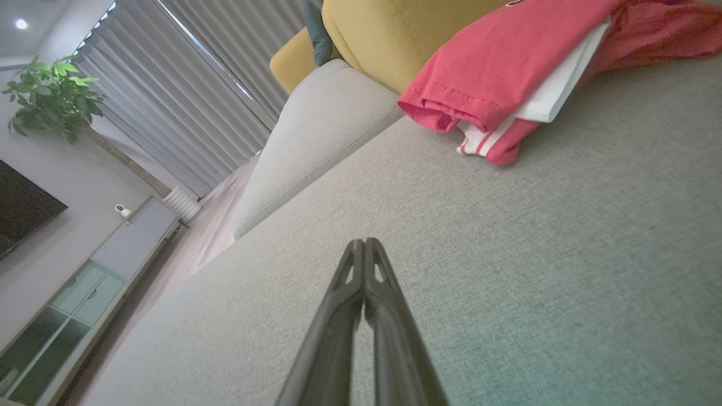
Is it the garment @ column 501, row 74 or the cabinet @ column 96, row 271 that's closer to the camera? The garment
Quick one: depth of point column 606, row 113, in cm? 18.2 cm
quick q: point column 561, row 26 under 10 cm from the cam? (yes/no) No
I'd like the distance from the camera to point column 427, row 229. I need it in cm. 20.7 cm
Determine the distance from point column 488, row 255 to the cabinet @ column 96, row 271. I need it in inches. 112.9 in
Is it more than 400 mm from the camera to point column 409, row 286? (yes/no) No
